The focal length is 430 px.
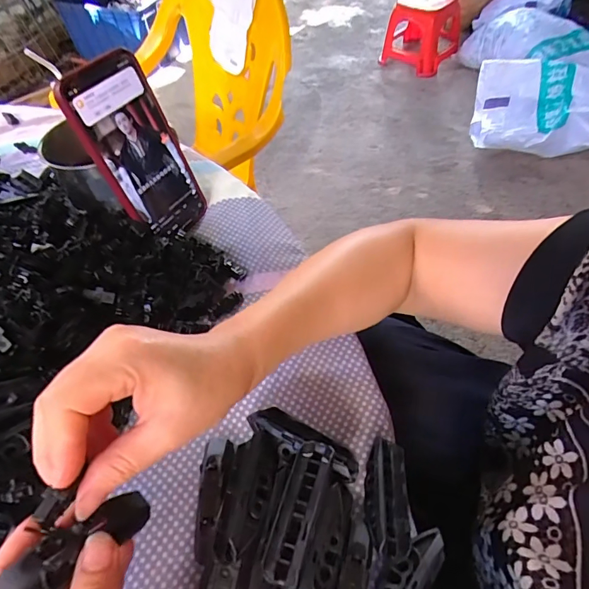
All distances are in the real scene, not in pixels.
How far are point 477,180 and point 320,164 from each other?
2.033 ft

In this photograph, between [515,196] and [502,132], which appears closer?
[515,196]

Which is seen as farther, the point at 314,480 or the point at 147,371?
the point at 314,480

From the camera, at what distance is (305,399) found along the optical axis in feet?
1.065

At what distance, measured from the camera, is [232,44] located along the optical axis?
793 millimetres

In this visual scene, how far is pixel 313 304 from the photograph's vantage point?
296 millimetres

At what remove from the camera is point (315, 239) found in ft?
4.743

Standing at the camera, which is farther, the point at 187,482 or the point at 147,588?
the point at 187,482

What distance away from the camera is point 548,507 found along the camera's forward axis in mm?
266

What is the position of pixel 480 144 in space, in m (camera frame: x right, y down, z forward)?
(0.778, -0.630, 1.809)

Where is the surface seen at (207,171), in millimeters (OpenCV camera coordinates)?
(-96, -136, 480)

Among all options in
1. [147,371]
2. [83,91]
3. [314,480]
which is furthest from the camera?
[83,91]

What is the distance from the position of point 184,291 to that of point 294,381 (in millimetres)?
123

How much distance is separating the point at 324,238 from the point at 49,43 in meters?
1.222

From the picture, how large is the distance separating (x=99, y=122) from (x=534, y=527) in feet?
1.363

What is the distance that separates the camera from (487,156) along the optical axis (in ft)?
5.792

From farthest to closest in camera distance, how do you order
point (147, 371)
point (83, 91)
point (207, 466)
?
point (83, 91) → point (207, 466) → point (147, 371)

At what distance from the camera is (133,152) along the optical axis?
14.37 inches

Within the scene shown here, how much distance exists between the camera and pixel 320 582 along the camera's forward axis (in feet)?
0.743

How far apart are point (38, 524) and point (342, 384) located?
0.209 m

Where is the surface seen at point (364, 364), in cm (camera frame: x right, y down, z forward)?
(5.6, 5.6, 34.1)

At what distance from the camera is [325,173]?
5.231 ft

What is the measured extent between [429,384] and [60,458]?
320 millimetres
